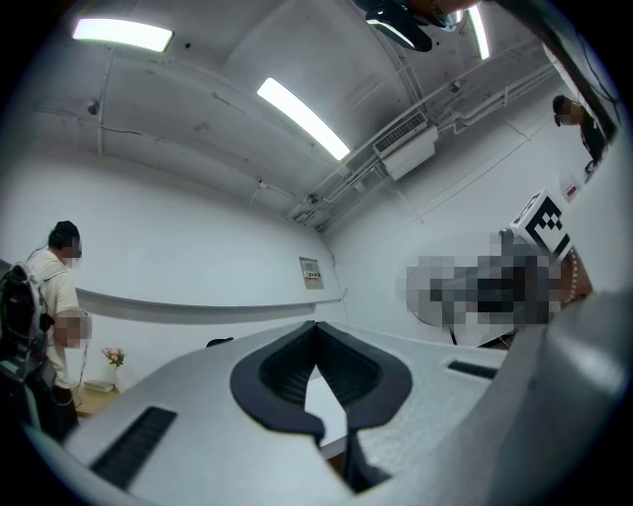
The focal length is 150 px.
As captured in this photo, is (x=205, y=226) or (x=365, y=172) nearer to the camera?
(x=205, y=226)

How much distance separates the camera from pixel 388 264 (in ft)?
7.875

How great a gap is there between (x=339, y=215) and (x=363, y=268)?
1.308 metres

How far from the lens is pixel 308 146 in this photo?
1844 millimetres

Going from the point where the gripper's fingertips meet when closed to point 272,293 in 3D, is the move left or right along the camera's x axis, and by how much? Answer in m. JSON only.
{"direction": "left", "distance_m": 0.579}

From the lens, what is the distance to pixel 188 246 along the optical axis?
129.2 cm

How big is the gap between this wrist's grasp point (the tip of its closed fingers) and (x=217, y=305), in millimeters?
1623

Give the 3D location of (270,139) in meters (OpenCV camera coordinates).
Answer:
(-0.628, -1.516, 1.700)

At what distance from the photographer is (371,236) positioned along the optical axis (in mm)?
2700

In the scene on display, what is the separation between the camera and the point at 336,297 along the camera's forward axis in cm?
275.1

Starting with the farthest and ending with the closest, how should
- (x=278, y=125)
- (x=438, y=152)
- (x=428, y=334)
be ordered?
1. (x=438, y=152)
2. (x=428, y=334)
3. (x=278, y=125)

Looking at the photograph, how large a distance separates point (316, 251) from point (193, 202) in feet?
7.421

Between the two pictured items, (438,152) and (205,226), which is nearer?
(205,226)

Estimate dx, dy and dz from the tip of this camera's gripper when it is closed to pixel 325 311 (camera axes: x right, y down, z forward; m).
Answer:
(0.148, 0.994, 2.343)

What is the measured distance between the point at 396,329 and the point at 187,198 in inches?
139.50

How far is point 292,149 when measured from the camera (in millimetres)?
1916

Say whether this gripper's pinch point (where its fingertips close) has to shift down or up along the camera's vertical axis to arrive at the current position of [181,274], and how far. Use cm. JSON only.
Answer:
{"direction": "down", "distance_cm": 17.1}

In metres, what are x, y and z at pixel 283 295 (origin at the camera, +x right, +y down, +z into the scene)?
(-0.451, 0.608, 1.939)

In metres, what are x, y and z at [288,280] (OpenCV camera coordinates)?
(-0.418, 0.427, 2.137)

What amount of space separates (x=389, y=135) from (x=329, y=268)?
2528mm

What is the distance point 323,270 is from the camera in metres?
2.875

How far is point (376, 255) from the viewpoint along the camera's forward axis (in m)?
2.578

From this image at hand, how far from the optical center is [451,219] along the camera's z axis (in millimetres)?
1787

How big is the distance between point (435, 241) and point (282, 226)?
2.543 metres

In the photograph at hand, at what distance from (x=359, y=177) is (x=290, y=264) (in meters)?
1.955

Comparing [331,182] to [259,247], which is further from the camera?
[331,182]

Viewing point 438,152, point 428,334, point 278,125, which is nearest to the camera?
point 278,125
